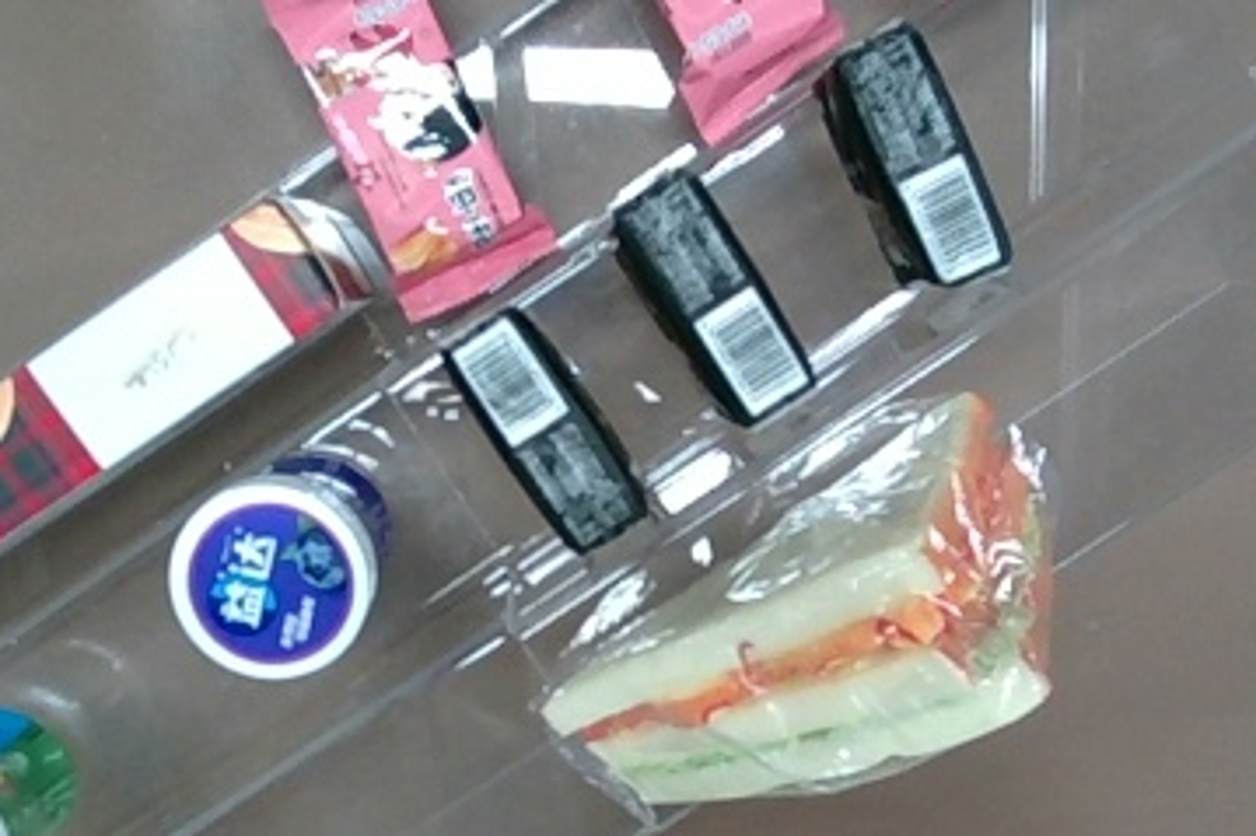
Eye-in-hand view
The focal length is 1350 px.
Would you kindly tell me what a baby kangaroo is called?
A joey
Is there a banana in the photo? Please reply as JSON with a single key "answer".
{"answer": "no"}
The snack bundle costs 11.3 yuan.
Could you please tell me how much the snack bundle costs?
11.3 yuan
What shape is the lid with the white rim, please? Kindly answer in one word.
Round
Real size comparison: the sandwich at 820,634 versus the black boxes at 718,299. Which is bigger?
The sandwich.
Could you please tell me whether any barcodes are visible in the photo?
Yes, there are.
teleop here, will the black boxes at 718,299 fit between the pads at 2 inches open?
Yes.
